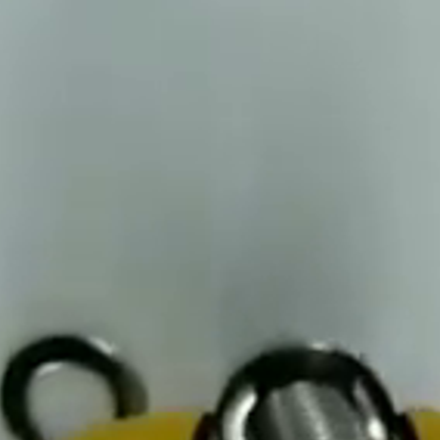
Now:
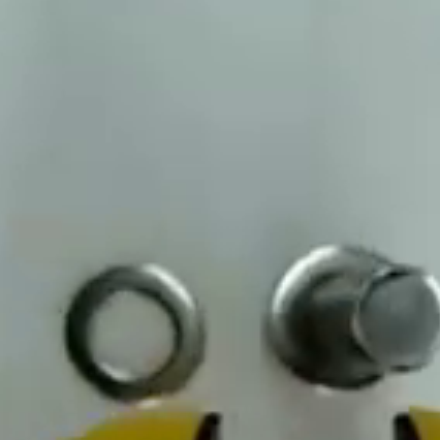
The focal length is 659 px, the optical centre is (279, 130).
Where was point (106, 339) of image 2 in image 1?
[45, 388]
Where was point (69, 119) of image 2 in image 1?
[14, 143]
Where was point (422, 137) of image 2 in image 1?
[413, 182]
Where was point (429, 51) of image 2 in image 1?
[429, 78]
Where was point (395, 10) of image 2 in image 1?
[392, 28]
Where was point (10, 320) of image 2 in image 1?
out of view
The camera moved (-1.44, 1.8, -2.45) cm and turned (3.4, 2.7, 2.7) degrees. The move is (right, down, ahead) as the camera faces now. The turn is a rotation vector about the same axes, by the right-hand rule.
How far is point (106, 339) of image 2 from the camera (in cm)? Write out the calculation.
In image 1: (45, 388)
Lens distortion: too large to triangulate
Depth by eye ≈ 15.6 cm
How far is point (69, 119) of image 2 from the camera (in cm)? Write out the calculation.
In image 1: (14, 143)
Lens distortion: too large to triangulate
Depth by eye ≈ 17.2 cm
